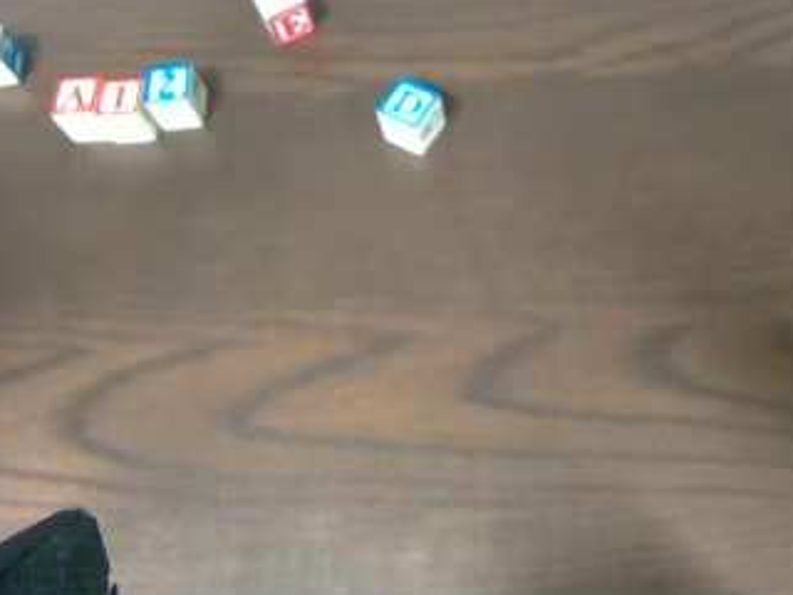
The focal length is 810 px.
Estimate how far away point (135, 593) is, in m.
0.42
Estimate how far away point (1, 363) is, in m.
0.48
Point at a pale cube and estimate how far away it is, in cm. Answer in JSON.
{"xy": [412, 117], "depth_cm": 48.8}
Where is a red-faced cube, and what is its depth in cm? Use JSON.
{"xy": [281, 3], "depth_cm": 53.9}
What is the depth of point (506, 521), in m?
0.41
